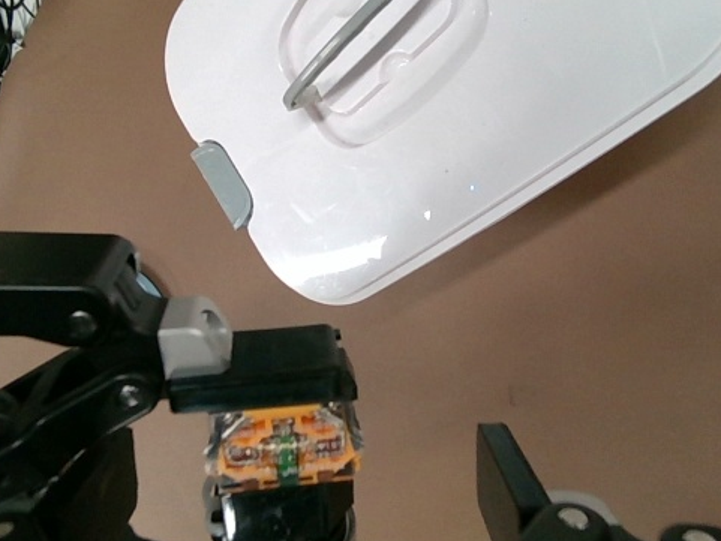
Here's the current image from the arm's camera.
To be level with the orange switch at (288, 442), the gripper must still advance 0.052 metres.
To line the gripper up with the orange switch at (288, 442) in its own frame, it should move 0.010 metres left and 0.029 metres down.
